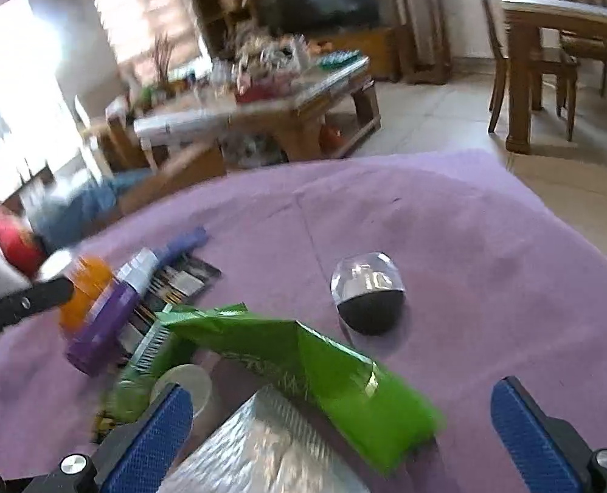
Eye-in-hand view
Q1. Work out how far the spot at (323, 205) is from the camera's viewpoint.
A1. 11.6in

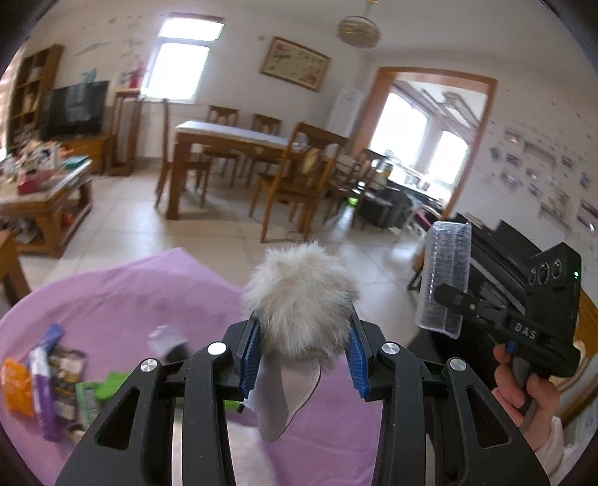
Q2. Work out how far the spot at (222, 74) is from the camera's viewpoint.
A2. 91.8in

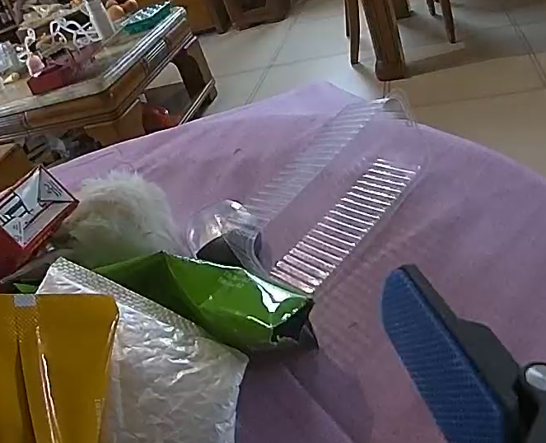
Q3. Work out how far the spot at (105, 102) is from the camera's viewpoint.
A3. 65.0in

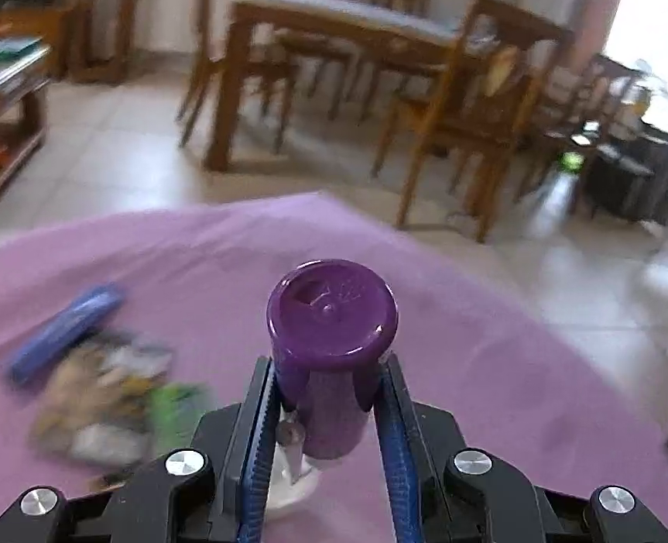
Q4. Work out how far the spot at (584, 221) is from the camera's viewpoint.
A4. 103.0in

